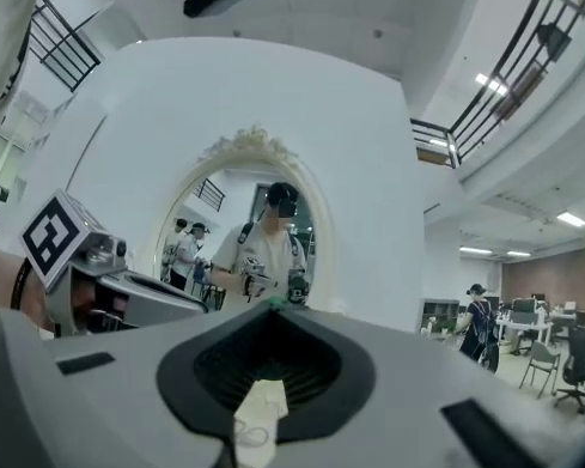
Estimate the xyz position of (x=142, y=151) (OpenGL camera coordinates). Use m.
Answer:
(-0.594, 0.320, -0.531)

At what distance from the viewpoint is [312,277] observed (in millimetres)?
418

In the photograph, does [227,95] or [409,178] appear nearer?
[409,178]

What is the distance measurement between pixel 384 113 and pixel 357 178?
1.044 ft

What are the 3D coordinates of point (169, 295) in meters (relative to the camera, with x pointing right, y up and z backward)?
(-0.120, -0.064, -0.153)

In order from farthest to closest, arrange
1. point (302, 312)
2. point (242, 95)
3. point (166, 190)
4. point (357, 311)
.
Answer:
1. point (242, 95)
2. point (166, 190)
3. point (357, 311)
4. point (302, 312)

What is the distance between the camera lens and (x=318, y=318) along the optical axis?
92mm

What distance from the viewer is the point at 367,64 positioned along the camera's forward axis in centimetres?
300.5

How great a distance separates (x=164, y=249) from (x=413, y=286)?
0.72m

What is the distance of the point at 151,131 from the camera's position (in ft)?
1.81

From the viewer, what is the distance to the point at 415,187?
47.7cm

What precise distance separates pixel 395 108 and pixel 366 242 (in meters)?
0.53

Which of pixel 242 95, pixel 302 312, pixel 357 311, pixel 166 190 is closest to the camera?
pixel 302 312

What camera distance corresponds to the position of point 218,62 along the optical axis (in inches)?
24.76

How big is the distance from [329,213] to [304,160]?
0.16 m

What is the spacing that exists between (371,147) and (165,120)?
0.80m

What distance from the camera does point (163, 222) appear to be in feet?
1.56

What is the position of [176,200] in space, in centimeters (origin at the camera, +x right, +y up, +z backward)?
(-35.9, 9.9, -48.6)

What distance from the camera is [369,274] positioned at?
0.41 m

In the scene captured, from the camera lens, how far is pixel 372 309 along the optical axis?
1.320 ft

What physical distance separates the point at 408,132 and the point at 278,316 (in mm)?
699

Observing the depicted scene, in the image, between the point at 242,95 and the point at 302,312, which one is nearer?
the point at 302,312
